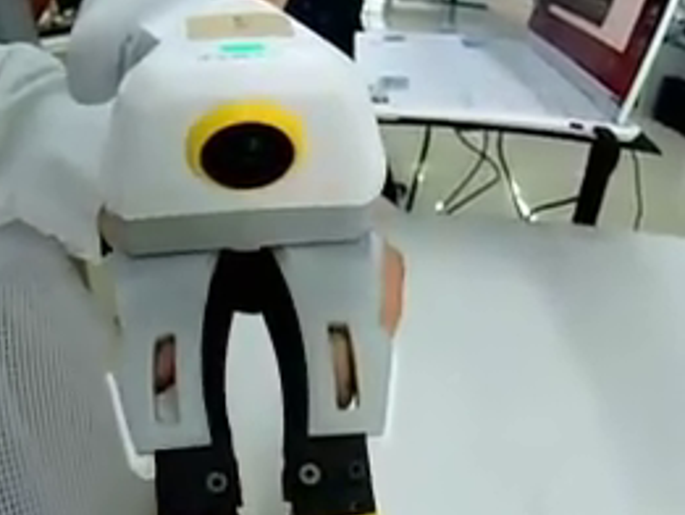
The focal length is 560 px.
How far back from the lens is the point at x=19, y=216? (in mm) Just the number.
234
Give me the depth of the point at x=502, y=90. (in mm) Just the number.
517
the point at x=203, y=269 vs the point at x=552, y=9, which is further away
point at x=552, y=9
